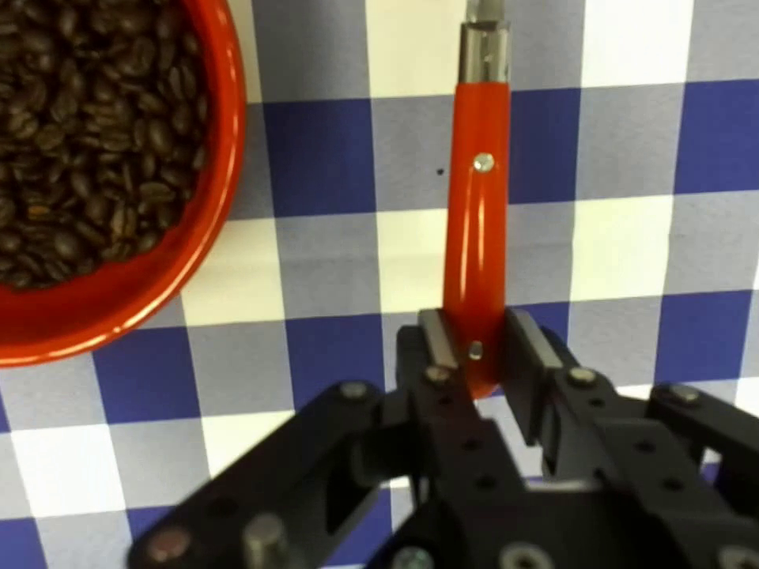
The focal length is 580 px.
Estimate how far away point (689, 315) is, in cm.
25.3
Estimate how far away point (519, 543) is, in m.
0.07
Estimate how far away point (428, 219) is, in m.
0.23
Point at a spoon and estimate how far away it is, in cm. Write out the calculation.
Location: (476, 213)
Edge pixels: (448, 197), (508, 199)
Size in pixels = sqrt((508 - 448)^2 + (199 - 197)^2) = 60 px
Real size ≈ 1.6 cm
Depth = focal length * real size / size in pixels = 580 * 1.6 / 60 = 15.5 cm
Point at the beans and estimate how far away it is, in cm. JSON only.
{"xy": [34, 134], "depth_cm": 19.9}
